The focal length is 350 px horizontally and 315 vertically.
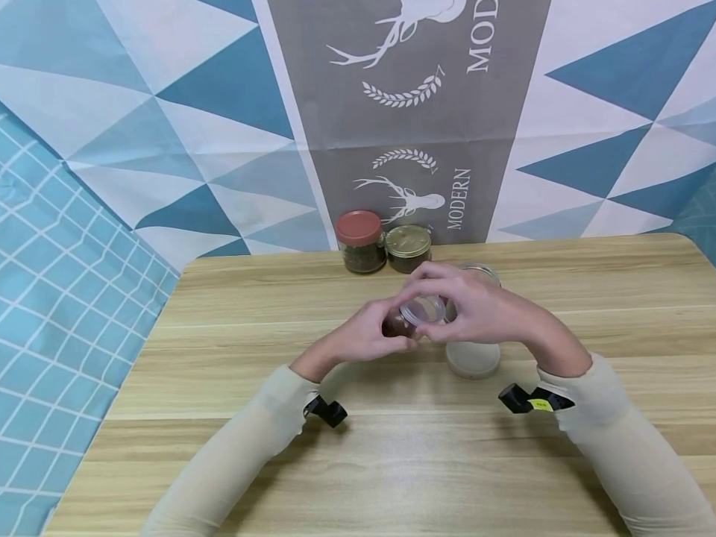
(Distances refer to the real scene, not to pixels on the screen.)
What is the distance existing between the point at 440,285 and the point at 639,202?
47.7 cm

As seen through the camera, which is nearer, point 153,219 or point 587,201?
point 587,201

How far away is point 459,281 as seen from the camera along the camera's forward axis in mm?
344

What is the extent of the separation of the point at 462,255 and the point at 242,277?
439mm

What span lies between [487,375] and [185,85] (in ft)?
1.96

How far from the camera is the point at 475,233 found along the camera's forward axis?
2.157 ft

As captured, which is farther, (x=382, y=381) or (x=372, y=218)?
(x=372, y=218)

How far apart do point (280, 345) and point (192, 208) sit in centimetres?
31.1

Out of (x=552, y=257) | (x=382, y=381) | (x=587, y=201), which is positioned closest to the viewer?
(x=382, y=381)

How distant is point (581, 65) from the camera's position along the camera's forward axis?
0.40m

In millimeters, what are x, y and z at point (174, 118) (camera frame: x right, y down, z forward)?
(-255, -232, 501)

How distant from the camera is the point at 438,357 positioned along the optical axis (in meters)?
0.54

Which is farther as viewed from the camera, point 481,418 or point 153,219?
point 153,219

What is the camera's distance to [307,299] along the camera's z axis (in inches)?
25.43

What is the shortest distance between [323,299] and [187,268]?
1.033 ft

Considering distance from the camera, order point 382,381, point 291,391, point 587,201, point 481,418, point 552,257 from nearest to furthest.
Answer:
point 291,391 < point 481,418 < point 382,381 < point 587,201 < point 552,257

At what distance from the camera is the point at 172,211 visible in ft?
2.10

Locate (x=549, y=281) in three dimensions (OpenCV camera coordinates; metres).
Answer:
(0.342, 0.027, 0.595)

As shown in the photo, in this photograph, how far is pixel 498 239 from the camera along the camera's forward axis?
0.67 meters

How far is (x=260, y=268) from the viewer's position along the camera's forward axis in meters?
0.71

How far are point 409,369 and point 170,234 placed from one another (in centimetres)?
52.4

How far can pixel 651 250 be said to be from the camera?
608mm

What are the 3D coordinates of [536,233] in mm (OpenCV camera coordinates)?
(347, -77, 649)
